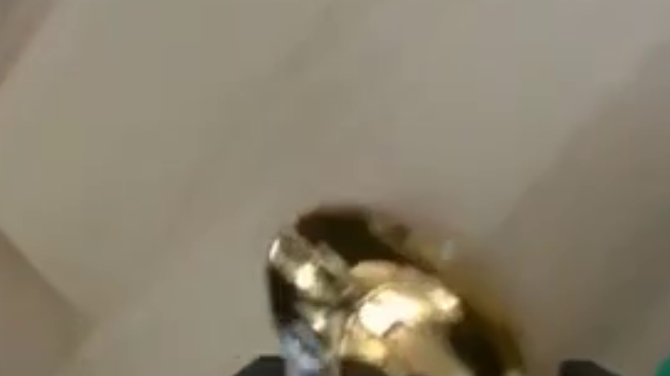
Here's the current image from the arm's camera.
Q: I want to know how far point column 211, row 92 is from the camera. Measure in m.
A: 0.15 m.
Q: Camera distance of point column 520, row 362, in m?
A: 0.13 m.
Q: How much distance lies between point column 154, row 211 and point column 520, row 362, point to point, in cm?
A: 8 cm.
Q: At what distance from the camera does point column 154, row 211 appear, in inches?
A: 6 in.
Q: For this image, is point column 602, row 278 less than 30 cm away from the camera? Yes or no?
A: Yes.
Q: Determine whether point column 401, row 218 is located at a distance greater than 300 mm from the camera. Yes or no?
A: No.
